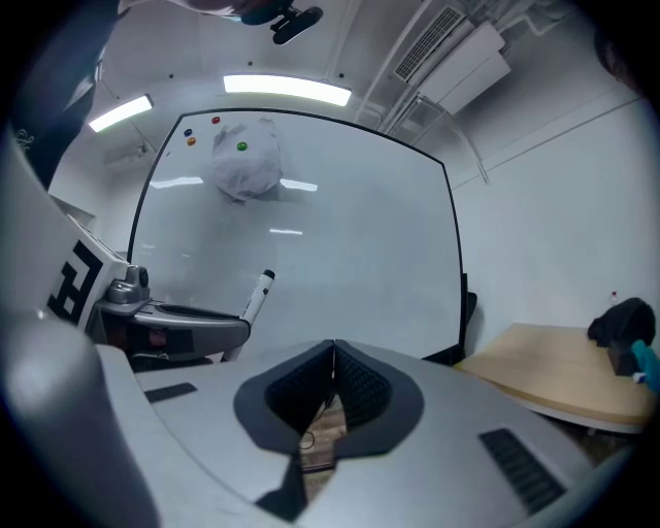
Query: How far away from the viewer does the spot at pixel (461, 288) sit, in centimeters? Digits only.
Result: 56.5
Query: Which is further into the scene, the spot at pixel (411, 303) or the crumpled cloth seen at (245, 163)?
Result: spot at pixel (411, 303)
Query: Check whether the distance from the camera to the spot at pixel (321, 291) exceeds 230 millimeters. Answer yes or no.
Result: yes
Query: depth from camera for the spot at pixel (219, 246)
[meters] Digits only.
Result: 0.339
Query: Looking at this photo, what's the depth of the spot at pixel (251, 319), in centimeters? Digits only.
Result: 14.9
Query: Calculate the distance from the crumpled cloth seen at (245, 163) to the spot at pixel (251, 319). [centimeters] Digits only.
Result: 44.8
